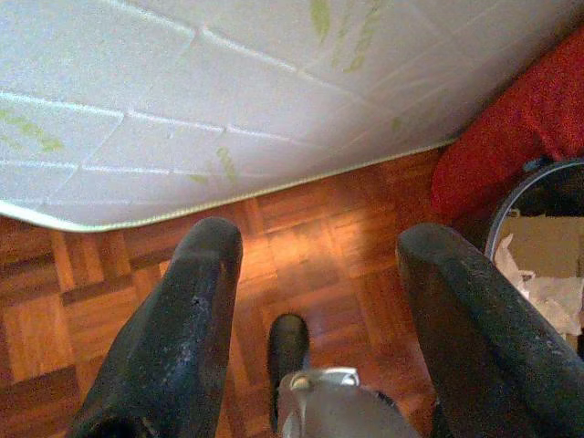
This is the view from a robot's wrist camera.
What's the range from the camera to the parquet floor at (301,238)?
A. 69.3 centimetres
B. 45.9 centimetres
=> A.
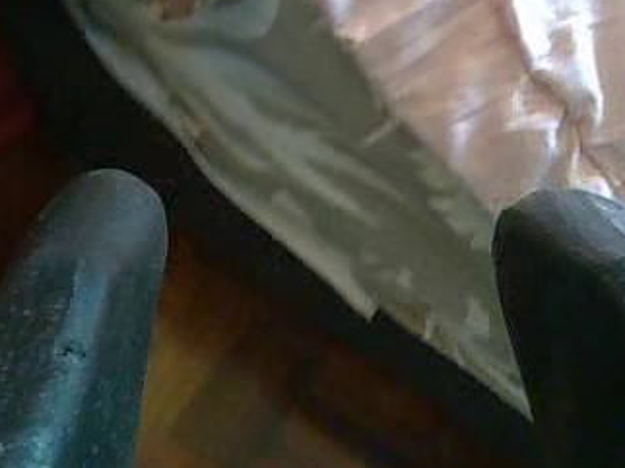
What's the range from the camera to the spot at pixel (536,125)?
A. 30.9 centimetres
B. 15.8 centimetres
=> A.
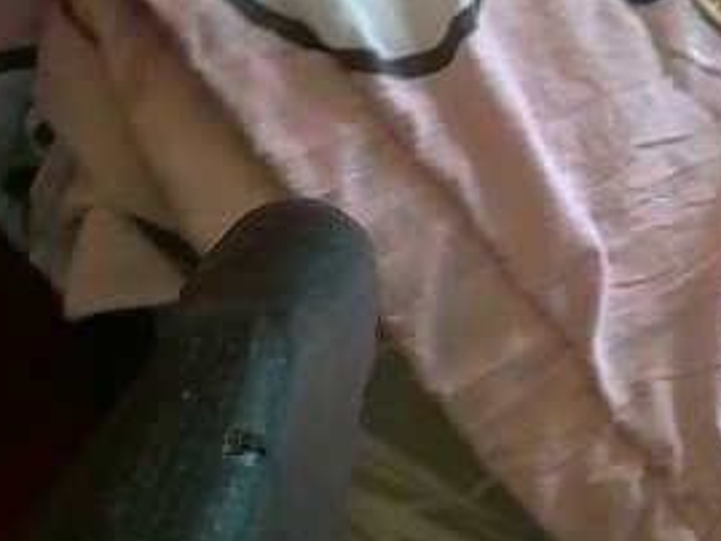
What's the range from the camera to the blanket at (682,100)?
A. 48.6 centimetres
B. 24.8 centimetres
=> A.
